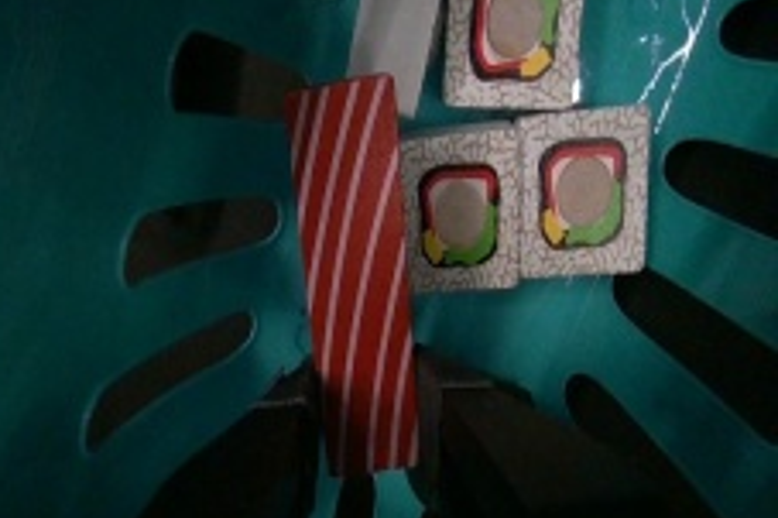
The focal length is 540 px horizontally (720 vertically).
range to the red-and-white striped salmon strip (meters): 0.120
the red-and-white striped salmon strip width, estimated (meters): 0.023
